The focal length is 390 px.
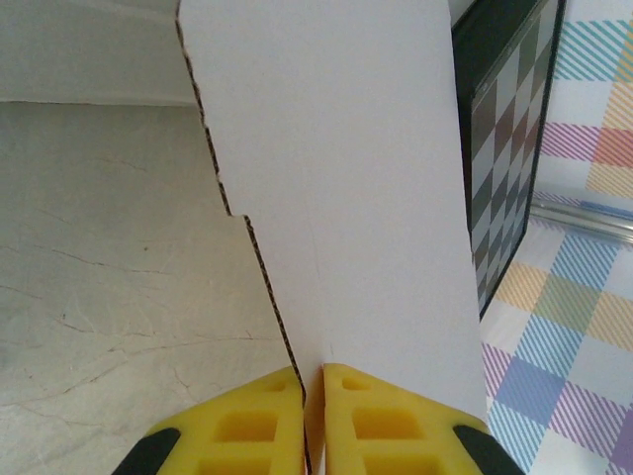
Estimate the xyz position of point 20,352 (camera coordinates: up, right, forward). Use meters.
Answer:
(-0.035, -0.090, 0.118)

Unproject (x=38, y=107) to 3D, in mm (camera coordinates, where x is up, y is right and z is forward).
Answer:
(35, -72, 102)

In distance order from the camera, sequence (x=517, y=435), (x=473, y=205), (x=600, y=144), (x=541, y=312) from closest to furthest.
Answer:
(x=473, y=205), (x=600, y=144), (x=517, y=435), (x=541, y=312)

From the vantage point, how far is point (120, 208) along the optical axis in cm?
12.8

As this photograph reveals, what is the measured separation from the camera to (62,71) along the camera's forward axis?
9.1 cm

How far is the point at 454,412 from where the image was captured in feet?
0.222

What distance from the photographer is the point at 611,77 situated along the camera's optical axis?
470mm

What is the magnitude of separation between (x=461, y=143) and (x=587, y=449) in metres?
0.646

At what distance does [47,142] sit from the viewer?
0.348ft

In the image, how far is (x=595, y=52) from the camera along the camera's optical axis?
0.452 meters

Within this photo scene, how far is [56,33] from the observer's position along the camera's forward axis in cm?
8.7

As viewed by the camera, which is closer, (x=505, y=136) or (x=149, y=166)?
(x=149, y=166)

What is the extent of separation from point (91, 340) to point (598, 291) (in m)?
0.829

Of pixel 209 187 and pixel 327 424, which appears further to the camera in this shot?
pixel 209 187

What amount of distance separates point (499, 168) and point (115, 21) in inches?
12.39

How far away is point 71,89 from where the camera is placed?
3.71 inches

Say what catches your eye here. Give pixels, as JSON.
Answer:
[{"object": "box", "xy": [347, 199]}]

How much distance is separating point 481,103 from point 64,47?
228mm
